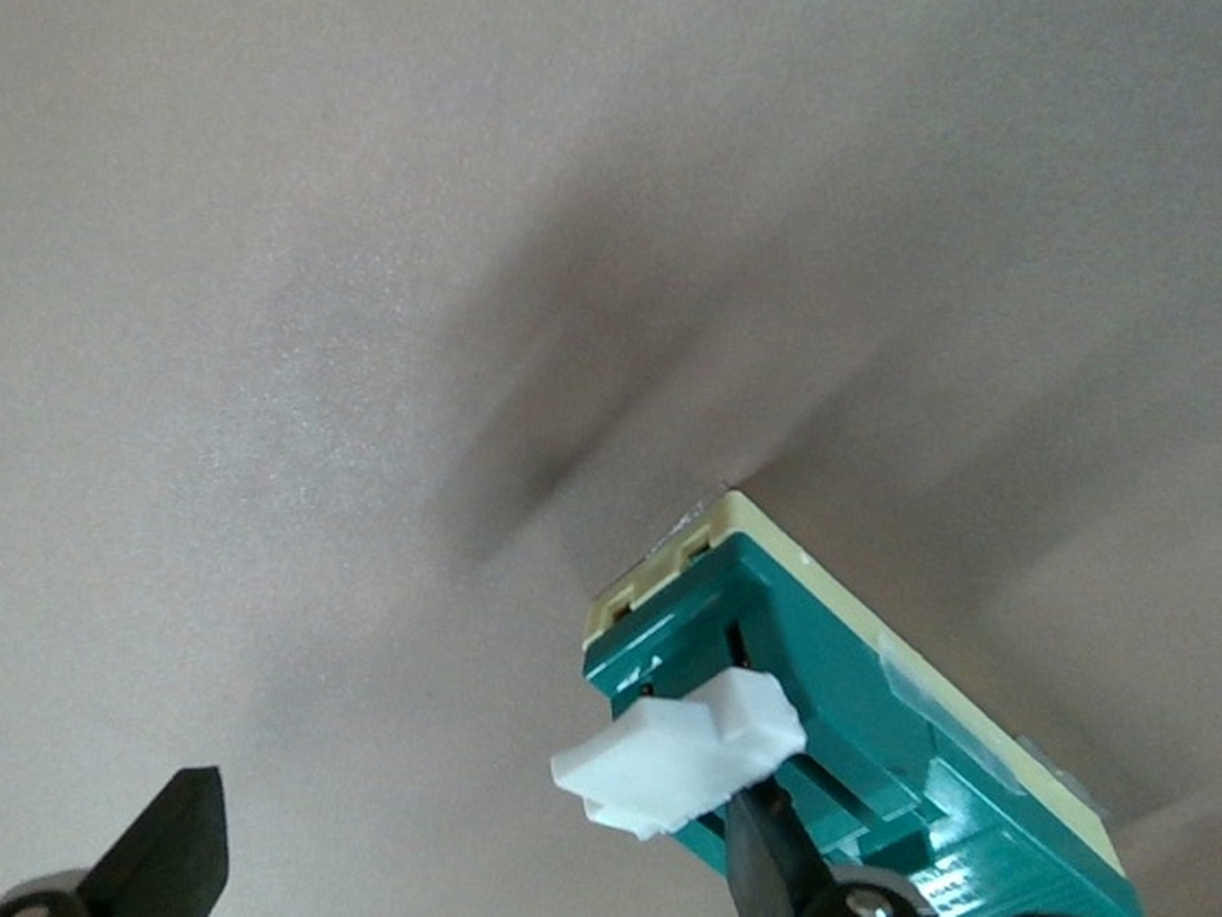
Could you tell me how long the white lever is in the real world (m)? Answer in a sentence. Judging from the image, the white lever is about 0.040 metres long.
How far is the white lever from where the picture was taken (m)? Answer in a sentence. Looking through the camera, the white lever is about 0.133 metres away.
